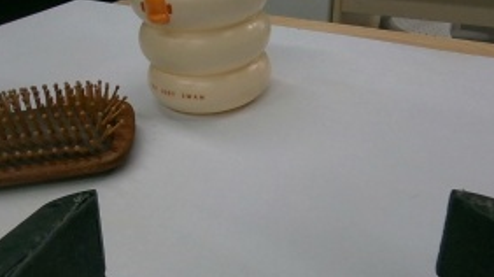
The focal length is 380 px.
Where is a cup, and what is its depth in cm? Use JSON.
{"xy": [204, 37], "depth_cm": 26.2}
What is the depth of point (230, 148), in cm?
26.5
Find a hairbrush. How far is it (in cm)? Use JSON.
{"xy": [30, 134], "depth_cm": 24.9}
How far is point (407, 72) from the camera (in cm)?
33.6
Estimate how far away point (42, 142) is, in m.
0.246
